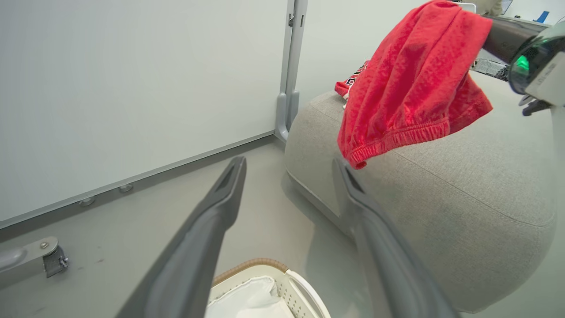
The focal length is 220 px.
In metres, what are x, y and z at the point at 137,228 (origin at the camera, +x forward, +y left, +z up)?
(0.566, 0.394, -0.208)

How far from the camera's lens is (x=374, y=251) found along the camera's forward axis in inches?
2.56

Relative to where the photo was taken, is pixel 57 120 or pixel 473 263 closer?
pixel 473 263

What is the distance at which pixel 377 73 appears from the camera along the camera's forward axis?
0.21m

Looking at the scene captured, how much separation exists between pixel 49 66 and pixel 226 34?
0.39 m

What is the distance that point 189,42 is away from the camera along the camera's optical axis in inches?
20.82

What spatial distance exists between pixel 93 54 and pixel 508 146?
866 millimetres

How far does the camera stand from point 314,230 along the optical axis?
2.050ft

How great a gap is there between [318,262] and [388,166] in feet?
1.03

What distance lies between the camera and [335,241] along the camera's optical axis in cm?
60.3

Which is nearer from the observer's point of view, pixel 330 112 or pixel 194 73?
pixel 330 112

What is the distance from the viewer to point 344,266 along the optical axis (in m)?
0.55

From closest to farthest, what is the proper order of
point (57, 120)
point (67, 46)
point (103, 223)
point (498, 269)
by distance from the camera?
point (498, 269) < point (67, 46) < point (57, 120) < point (103, 223)

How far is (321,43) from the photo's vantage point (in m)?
0.82

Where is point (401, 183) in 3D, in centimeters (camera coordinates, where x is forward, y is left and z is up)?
(39.7, -22.1, -6.0)

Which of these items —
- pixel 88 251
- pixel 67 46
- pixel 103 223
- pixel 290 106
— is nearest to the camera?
pixel 67 46

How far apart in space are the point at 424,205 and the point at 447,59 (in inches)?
11.35

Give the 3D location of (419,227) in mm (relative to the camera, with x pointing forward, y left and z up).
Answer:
(384, -249, -137)

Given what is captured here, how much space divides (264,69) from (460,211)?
2.090ft

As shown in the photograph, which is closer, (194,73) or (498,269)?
(498,269)

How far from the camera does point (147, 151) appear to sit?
601 millimetres

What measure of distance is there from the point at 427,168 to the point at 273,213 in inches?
16.89

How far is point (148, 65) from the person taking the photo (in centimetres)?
49.7
